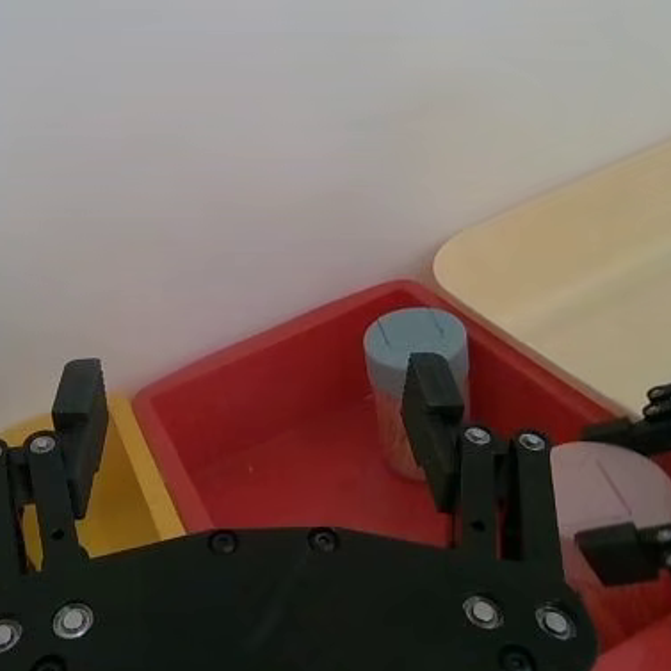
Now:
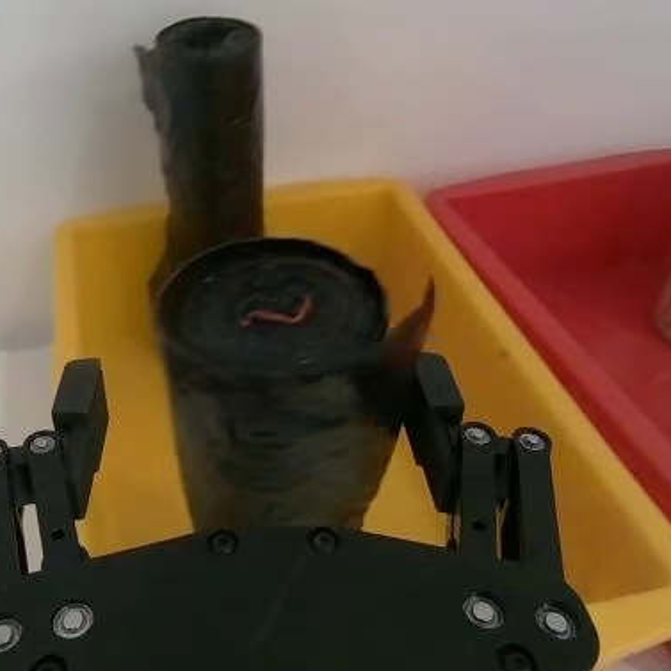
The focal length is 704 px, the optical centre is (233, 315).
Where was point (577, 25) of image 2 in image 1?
[211, 227]
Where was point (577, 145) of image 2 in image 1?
[268, 315]
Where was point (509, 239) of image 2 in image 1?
[235, 415]
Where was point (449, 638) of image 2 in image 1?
on the gripper
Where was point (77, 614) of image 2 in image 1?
on the gripper
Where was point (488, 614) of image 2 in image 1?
on the gripper
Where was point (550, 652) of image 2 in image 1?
on the gripper
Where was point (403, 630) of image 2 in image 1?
on the gripper
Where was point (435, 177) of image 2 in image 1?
[146, 380]
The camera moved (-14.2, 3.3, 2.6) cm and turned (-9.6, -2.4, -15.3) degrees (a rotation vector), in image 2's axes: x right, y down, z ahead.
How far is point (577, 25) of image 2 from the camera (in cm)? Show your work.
In image 1: (211, 227)
Lens distortion: small
With the camera's turn undone = (211, 227) rotated by (9.6, 2.4, 15.3) degrees = (281, 106)
Parallax in x = 281 - 577 = -296 px
Pixels from centre = 281 - 233 = 48 px
Depth = (focal length * move right - pixels from centre * move ahead) / parallax = (704 * (-14.2) - 48 * 2.6) / (-296) = (-9996.8 - 124.8) / (-296) = -10121.6 / (-296) = 34.2 cm
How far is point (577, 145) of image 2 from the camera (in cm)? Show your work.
In image 1: (268, 315)
Lens distortion: small
With the camera's turn undone = (268, 315) rotated by (9.6, 2.4, 15.3) degrees = (313, 211)
Parallax in x = 313 - 577 = -264 px
Pixels from centre = 313 - 233 = 80 px
Depth = (focal length * move right - pixels from centre * move ahead) / parallax = (704 * (-14.2) - 80 * 2.6) / (-264) = (-9996.8 - 208) / (-264) = -10204.8 / (-264) = 38.7 cm
